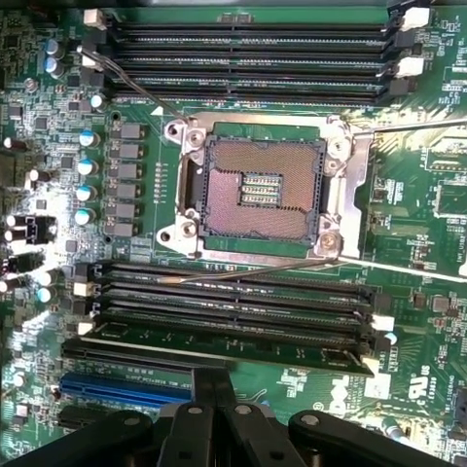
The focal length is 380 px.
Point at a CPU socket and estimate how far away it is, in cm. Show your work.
Location: (242, 187)
Opposite edges: (178, 182), (354, 194)
Size in pixels = sqrt((354 - 178)^2 + (194 - 182)^2) = 176 px
Actual size: about 8.7 cm
Depth = focal length * actual size / size in pixels = 380 * 8.7 / 176 = 18.8 cm
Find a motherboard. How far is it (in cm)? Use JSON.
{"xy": [311, 146], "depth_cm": 19.1}
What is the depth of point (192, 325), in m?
0.209
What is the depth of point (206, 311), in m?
0.206
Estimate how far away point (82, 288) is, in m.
0.198
